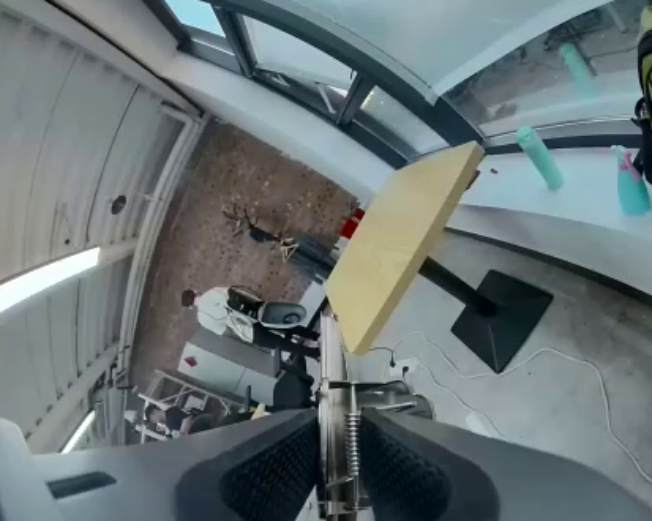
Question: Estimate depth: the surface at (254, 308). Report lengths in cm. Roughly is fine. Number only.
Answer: 236

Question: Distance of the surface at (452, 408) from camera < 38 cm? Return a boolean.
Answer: False

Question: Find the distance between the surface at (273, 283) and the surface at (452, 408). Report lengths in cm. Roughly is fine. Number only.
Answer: 286

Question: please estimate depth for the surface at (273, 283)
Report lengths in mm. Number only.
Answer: 3422

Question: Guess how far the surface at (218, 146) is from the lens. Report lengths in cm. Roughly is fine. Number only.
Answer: 295

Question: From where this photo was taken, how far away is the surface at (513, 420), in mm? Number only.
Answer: 655

